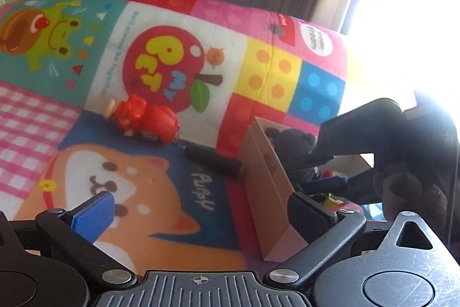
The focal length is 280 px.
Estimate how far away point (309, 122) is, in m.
0.457
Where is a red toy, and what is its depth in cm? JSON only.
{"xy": [147, 119], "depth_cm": 34.6}
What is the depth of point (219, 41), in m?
0.420
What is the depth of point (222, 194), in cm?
31.8
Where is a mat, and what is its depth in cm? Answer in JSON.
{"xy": [9, 122], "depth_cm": 29.0}
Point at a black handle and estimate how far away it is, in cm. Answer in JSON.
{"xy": [212, 158], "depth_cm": 35.9}
